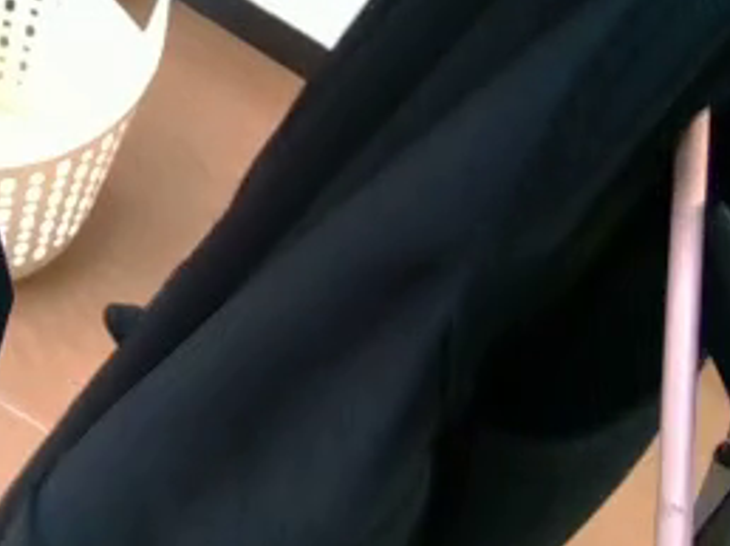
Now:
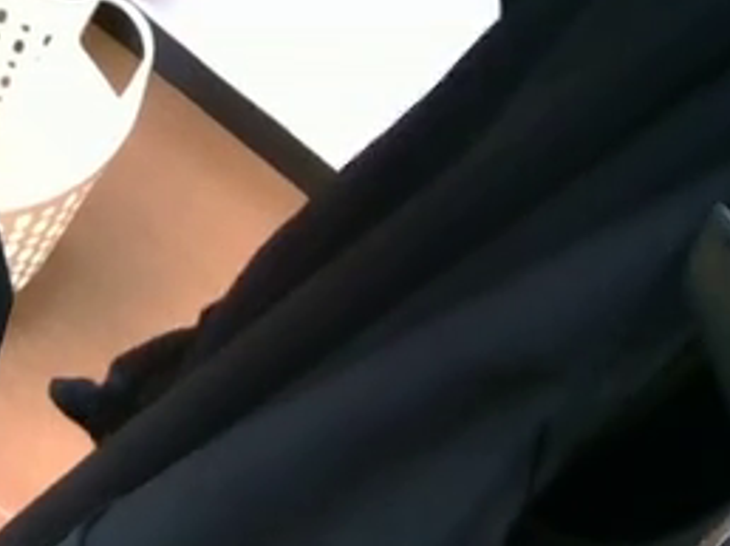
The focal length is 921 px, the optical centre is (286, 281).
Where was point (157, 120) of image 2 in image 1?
[185, 49]
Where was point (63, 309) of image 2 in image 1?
[116, 253]
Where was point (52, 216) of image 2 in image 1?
[91, 160]
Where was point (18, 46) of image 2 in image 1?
out of view
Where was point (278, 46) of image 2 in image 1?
out of view
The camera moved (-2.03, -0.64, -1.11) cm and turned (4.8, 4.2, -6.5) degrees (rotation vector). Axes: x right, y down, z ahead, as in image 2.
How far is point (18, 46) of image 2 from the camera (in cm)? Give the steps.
In image 1: out of view, so can't triangulate
Depth by eye ≈ 124.6 cm
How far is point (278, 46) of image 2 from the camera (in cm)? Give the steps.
In image 1: out of view, so can't triangulate
Depth by eye ≈ 158.5 cm
